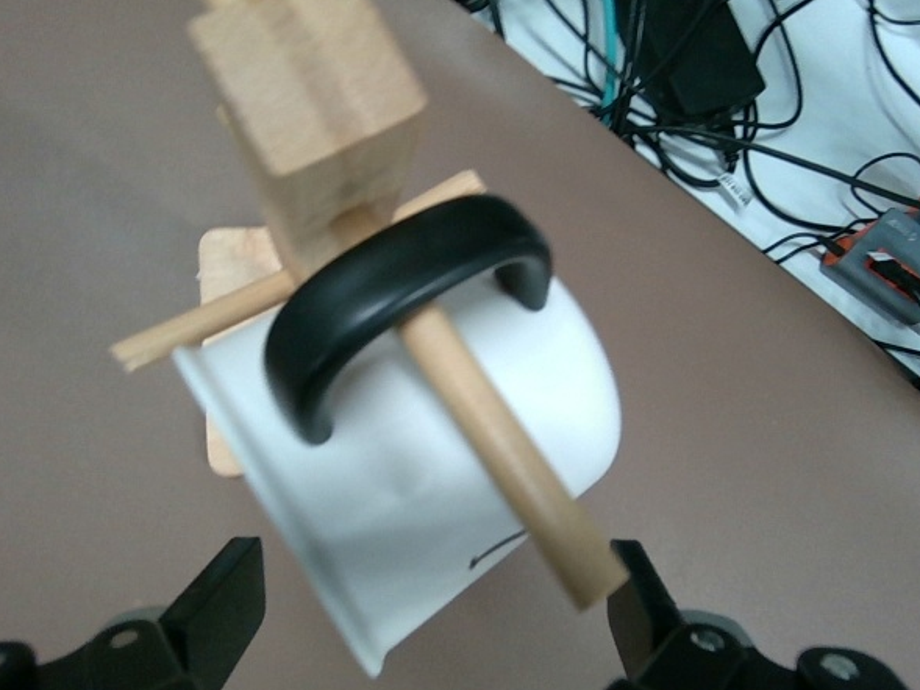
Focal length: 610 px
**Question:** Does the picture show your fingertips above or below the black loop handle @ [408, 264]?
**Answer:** below

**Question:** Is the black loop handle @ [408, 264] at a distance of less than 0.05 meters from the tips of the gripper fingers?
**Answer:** no

